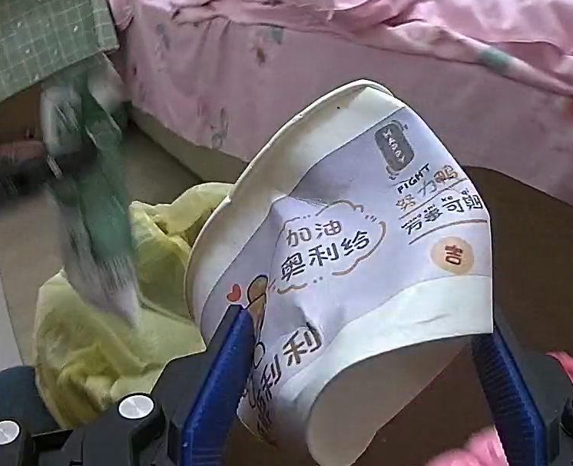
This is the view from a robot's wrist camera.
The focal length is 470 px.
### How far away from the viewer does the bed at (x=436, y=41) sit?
51.9cm.

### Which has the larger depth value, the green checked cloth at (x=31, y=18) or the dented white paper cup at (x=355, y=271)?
The green checked cloth.

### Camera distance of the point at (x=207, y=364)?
9.4cm.

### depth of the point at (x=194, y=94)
117.1cm.

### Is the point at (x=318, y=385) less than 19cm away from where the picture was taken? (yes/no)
Yes.

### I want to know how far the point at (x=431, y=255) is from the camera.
9.9cm.

